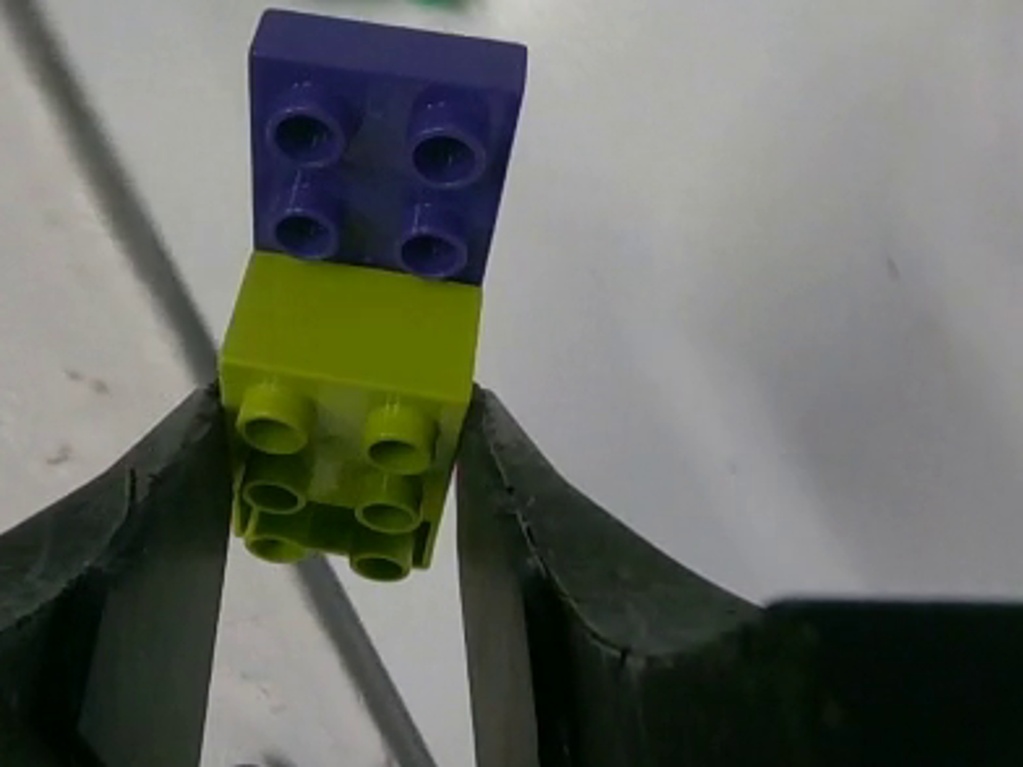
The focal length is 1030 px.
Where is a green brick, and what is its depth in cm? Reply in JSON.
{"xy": [345, 358], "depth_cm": 12.8}
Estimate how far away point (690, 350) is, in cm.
27.8
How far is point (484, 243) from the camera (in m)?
0.128
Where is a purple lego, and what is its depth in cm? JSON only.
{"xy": [379, 123], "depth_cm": 11.9}
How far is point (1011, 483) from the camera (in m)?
0.253
